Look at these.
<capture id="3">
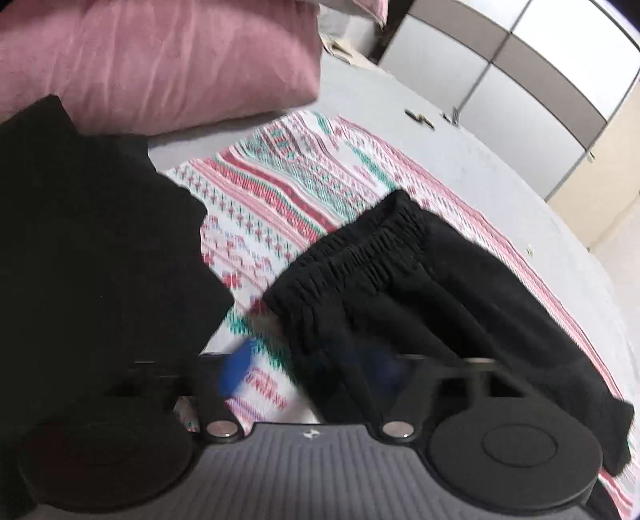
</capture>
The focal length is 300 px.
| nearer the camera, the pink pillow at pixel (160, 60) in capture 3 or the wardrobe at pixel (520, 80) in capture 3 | The pink pillow. |
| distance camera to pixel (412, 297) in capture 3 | 22.8 centimetres. |
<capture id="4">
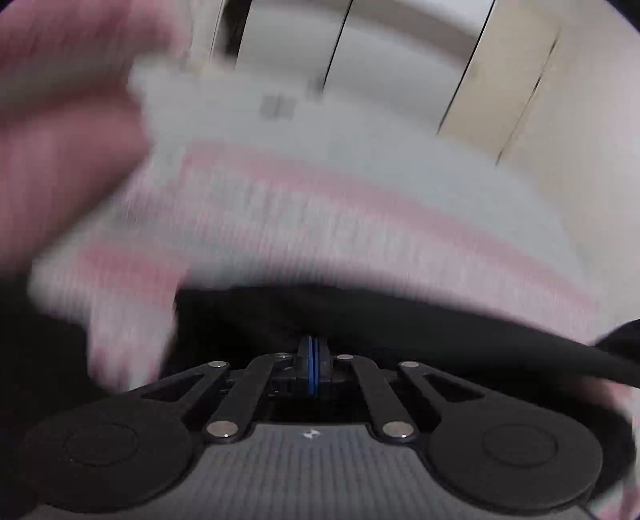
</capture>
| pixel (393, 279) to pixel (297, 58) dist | 183.3 centimetres. |
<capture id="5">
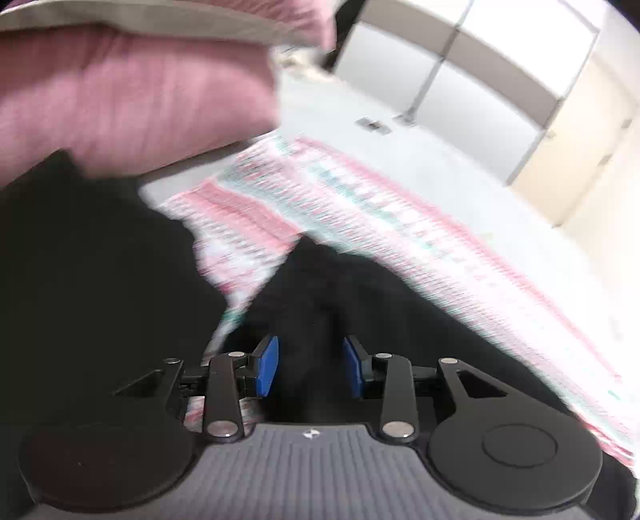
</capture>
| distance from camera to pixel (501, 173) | 171.8 centimetres. |
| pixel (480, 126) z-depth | 160.4 centimetres. |
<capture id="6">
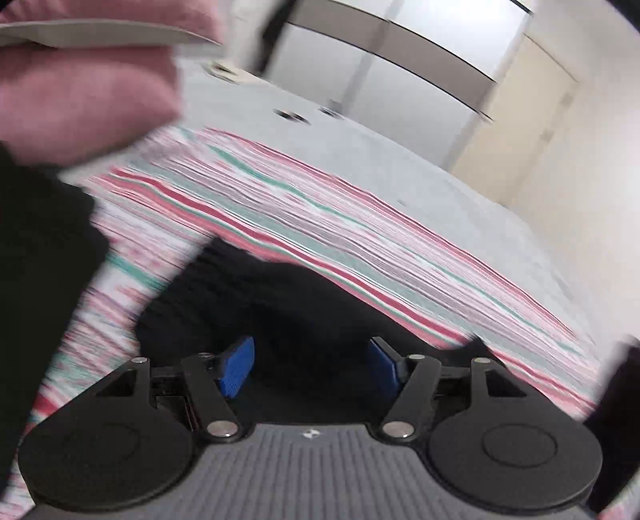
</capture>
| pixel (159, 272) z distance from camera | 23.3 centimetres. |
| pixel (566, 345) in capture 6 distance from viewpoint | 48.3 centimetres. |
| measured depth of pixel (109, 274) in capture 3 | 13.7 centimetres. |
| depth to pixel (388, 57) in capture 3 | 156.1 centimetres. |
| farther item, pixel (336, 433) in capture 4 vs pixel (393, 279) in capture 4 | Pixel (393, 279) in capture 4. |
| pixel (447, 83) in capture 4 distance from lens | 154.7 centimetres. |
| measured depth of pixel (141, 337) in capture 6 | 18.5 centimetres. |
